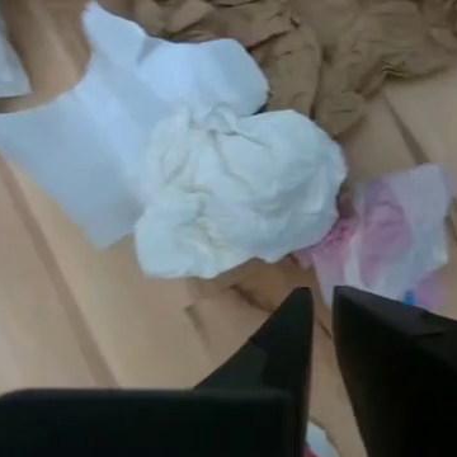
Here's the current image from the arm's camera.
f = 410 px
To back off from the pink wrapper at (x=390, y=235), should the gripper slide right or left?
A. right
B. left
B. left
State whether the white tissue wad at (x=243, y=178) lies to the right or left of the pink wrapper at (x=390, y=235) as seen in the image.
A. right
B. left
B. left
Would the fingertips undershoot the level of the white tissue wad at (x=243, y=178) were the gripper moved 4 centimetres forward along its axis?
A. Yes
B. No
B. No
